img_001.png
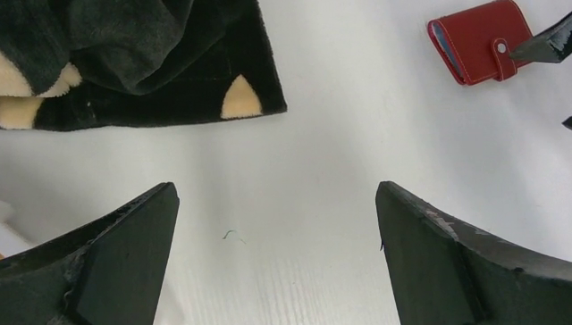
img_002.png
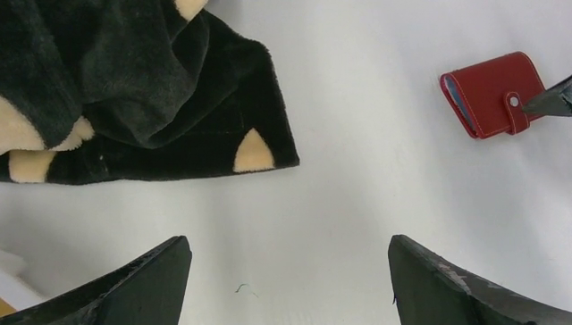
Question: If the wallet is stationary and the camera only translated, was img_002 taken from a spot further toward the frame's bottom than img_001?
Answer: no

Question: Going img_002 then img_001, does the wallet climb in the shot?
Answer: yes

